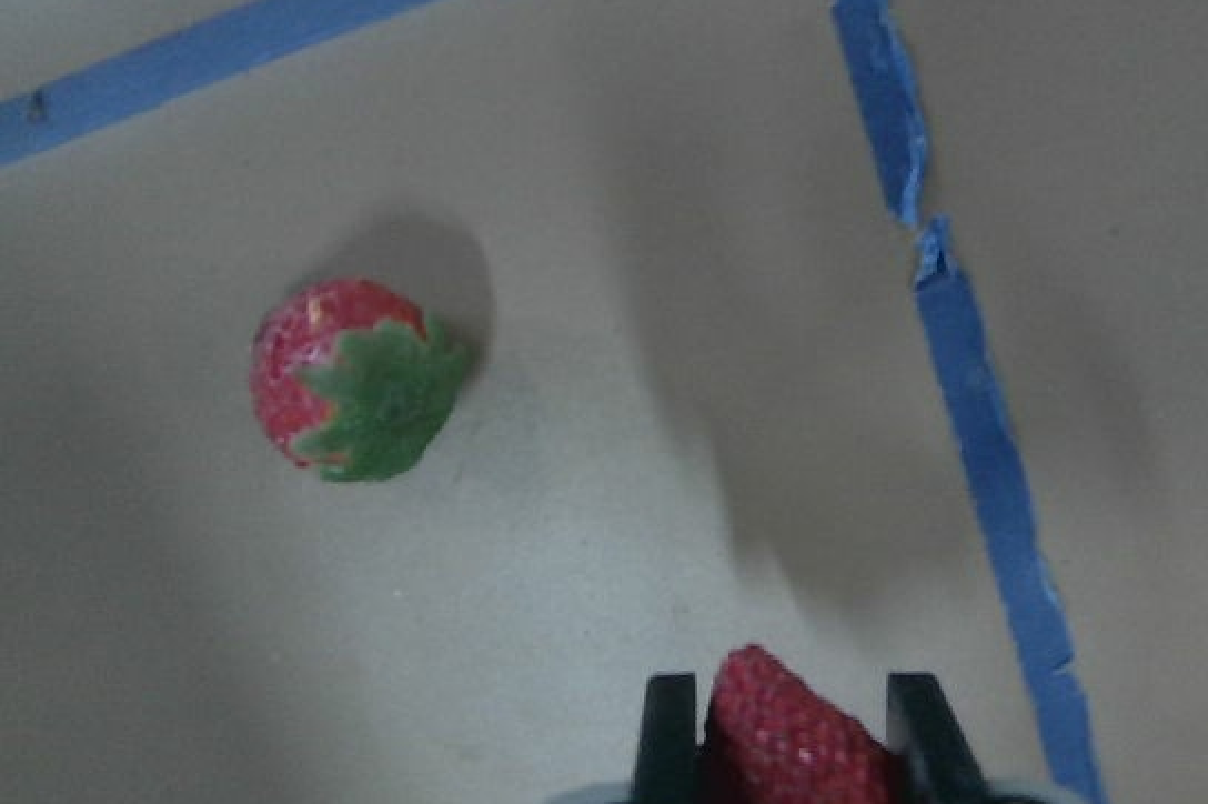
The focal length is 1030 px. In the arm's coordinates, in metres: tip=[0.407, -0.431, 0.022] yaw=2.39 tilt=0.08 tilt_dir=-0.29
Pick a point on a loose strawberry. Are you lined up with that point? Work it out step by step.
Loose strawberry: pixel (347, 383)
Where the gripper would land: (792, 738)
Error right in the image ≈ -0.065 m
Error up in the image ≈ 0.057 m
Image right, in the arm's axes = (cos(yaw), sin(yaw)) = (cos(2.39), sin(2.39)) = (-0.731, 0.683)
Image up, in the arm's axes = (-sin(yaw), cos(yaw)) = (-0.683, -0.731)
Move = error right · image right + error up · image up = -0.065 · (-0.731, 0.683) + 0.057 · (-0.683, -0.731) = (0.009, -0.086) m
New position = tip + move = (0.407, -0.431) + (0.009, -0.086) = (0.416, -0.517) m
Distance to move = √(0.009² + (-0.086)²) = 0.086 m
Lined up (within 0.02 m)? 0.086 ≥ 0.02, so no
